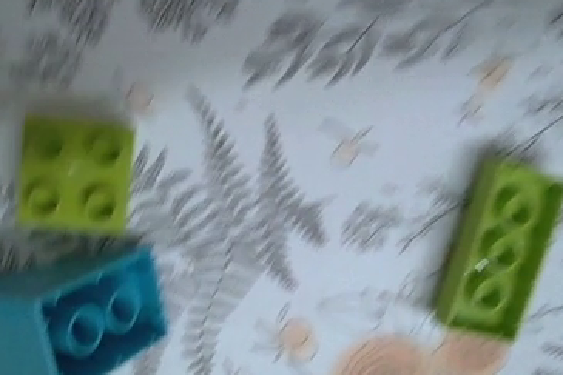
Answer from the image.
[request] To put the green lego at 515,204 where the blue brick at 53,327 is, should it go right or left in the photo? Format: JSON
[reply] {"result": "left"}
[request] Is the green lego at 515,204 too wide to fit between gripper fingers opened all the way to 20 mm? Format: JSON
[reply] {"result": true}
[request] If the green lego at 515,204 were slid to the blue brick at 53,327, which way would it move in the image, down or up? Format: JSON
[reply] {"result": "down"}
